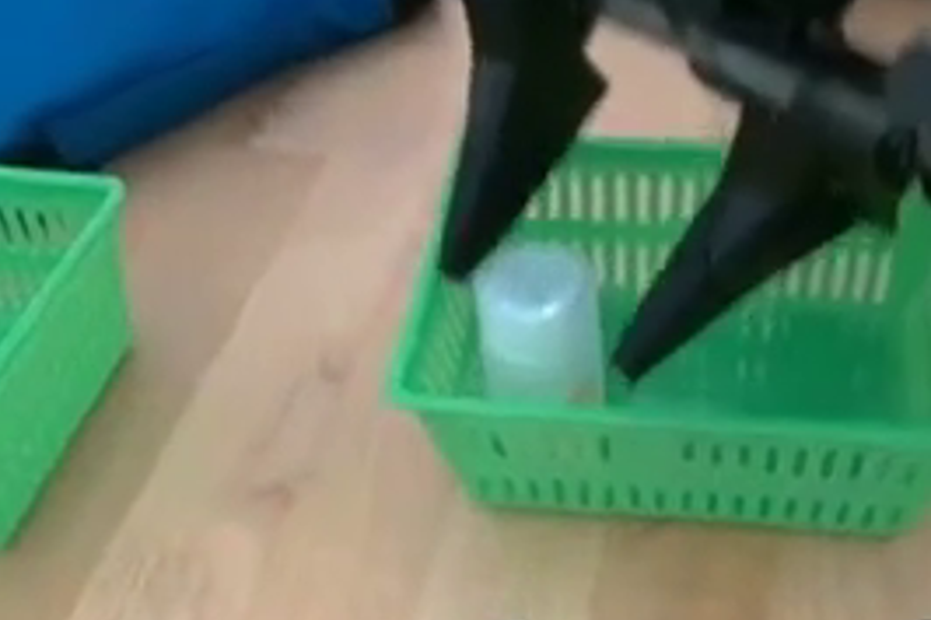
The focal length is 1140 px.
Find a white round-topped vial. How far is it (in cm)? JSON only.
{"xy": [537, 324], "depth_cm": 29.3}
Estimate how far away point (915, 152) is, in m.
0.231
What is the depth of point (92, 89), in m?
0.412
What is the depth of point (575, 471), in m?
0.302
